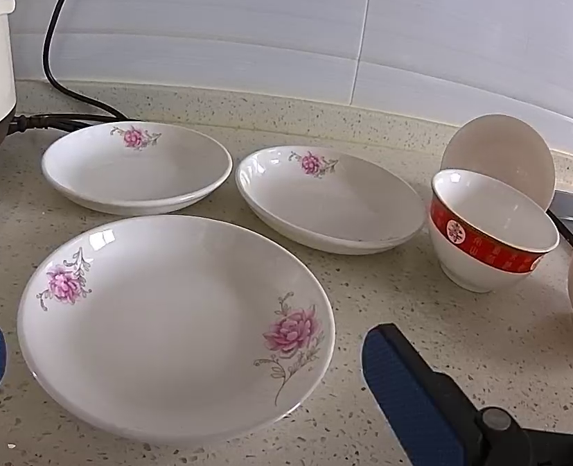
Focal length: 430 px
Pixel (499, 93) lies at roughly 470mm from the camera.
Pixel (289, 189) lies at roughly 345mm from the camera.
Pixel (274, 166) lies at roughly 356mm from the camera.
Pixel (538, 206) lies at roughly 283mm from the camera.
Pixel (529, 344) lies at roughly 232mm from the camera.
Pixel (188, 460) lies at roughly 153mm from the camera.
